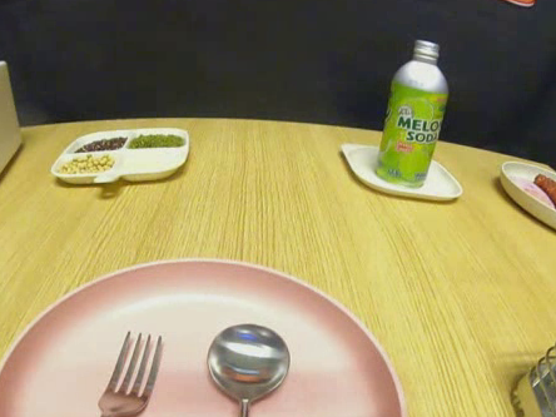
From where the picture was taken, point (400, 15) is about 62 centimeters away.
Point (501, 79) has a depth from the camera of 67 centimeters.
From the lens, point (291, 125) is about 64 centimeters away.
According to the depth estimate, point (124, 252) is 30 centimeters from the camera.
